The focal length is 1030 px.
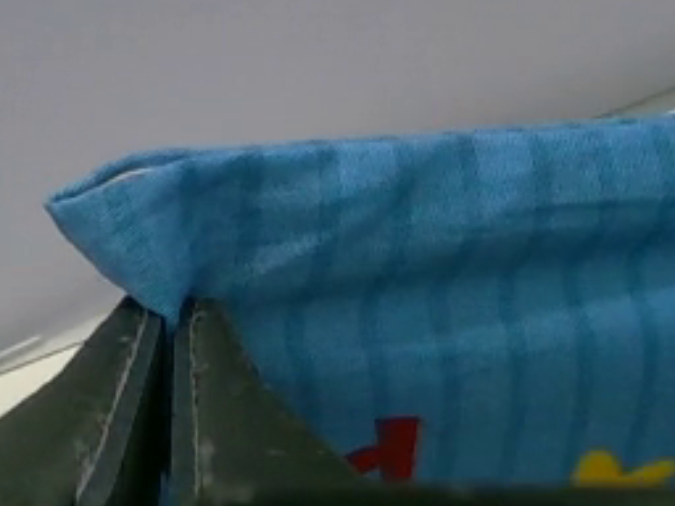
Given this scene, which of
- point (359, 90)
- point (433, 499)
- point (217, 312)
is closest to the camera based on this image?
point (433, 499)

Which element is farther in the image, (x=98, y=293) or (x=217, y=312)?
(x=98, y=293)

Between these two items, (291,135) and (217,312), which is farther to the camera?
(291,135)

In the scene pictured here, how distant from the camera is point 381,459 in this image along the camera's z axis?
0.16 meters

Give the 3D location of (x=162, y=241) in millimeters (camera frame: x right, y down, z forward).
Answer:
(-23, -2, 134)

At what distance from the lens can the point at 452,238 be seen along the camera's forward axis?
0.486 ft

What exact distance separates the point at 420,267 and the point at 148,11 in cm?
63.5

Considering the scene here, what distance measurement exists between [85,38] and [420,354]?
638 mm

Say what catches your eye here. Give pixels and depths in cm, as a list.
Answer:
- pinched cloth (433,235): 14.7 cm

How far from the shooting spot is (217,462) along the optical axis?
0.280 ft

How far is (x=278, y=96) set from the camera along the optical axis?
33.00 inches

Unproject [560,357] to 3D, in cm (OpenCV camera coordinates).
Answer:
(3.2, 1.5, 15.7)

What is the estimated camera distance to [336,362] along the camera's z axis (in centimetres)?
14.8

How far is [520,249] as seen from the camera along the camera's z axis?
15.3 centimetres

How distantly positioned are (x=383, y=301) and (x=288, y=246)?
0.058 feet

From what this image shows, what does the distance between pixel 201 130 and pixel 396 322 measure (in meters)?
0.70

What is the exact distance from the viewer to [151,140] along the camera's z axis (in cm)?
82.3

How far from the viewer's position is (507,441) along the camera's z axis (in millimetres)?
161
